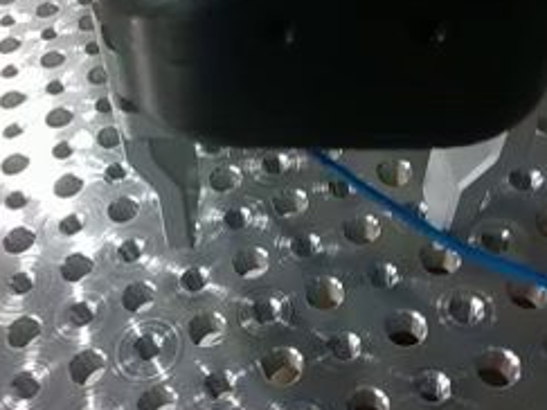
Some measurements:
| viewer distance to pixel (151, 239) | 0.176m. |
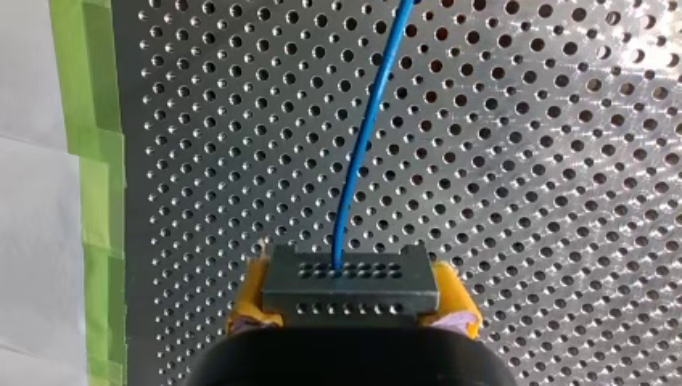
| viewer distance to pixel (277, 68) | 0.342m. |
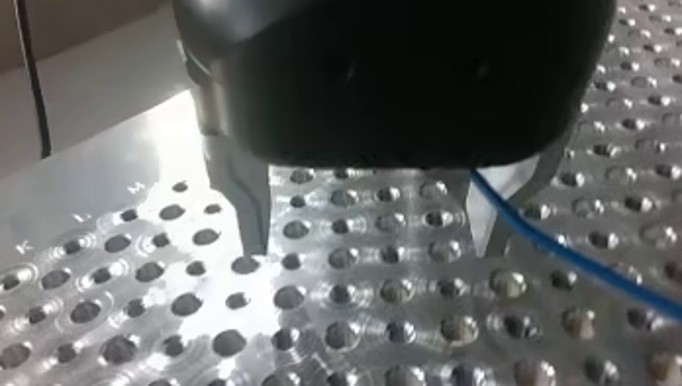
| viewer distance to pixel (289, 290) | 0.161m. |
